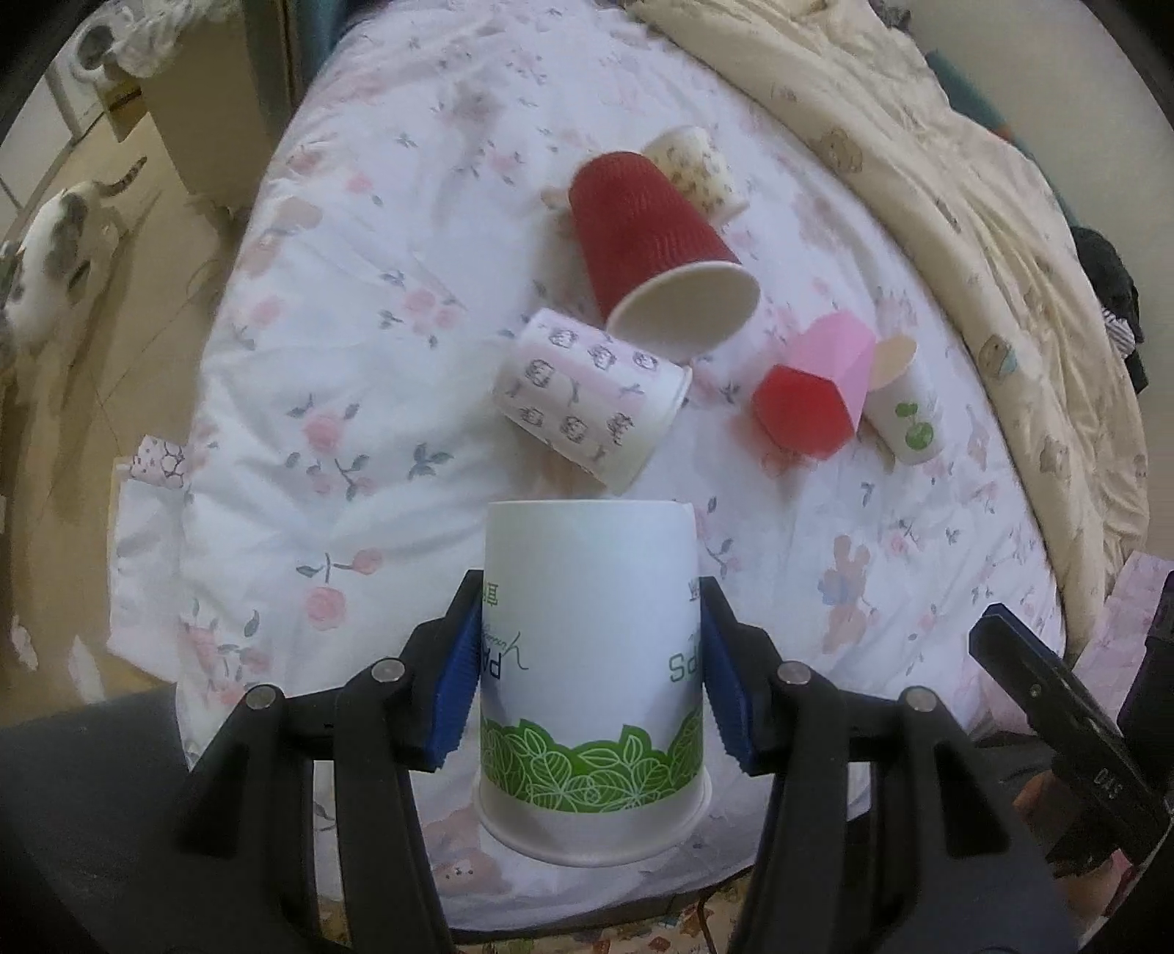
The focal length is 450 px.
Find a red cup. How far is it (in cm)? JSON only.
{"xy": [674, 293], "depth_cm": 19.9}
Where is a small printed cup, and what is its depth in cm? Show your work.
Location: (601, 398)
Opposite edges: (514, 348), (663, 437)
Span in pixels = sqrt((663 - 514)^2 + (437 - 348)^2) = 174 px
Real span ≈ 7.1 cm
Depth = focal length * real span / span in pixels = 450 * 7.1 / 174 = 18.4 cm
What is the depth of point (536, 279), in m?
0.248
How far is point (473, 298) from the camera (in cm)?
23.4
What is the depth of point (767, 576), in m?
0.247
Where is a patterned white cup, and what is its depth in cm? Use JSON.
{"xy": [593, 773], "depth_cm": 7.7}
